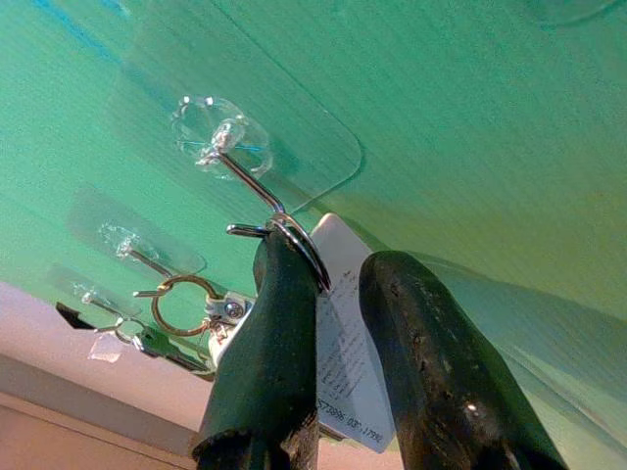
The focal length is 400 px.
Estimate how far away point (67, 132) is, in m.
0.119
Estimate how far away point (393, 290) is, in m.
0.084
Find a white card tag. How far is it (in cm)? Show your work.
Location: (354, 403)
Opposite edges: (330, 213), (359, 441)
Apparent span = sqrt((359 - 330)^2 + (441 - 213)^2) = 230 px
Actual span: about 6.0 cm
Distance = focal length * actual span / apparent span = 400 * 6.0 / 230 = 10.4 cm
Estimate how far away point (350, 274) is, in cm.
11.3
